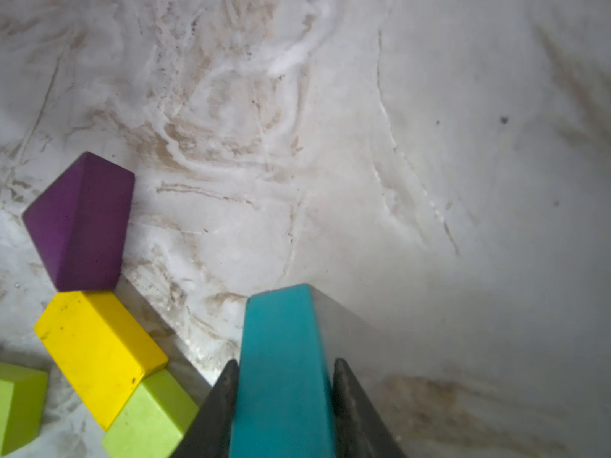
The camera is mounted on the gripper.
Input: Estimate the camera's range to the teal wedge at pixel (279, 329). [metres]
Output: From where the picture was taken, the teal wedge at pixel (279, 329) is about 0.093m away.
Input: Measured from the camera, is the surface at (556, 311) farther than the surface at (15, 142)?
Output: no
Input: Need depth of the surface at (328, 324) from the camera. [metres]
Output: The camera is separated from the surface at (328, 324) by 0.106m.
Input: how far away is the surface at (377, 324) from the teal wedge at pixel (279, 329)
[metres]
Output: The estimated distance from the surface at (377, 324) to the teal wedge at pixel (279, 329) is 0.039m.
Input: How far into the scene is the surface at (586, 169), counting from the camera in metres?
Output: Looking through the camera, the surface at (586, 169) is about 0.101m away.
Input: 0.06m — is the surface at (477, 361) closer than that to the camera?
Output: no
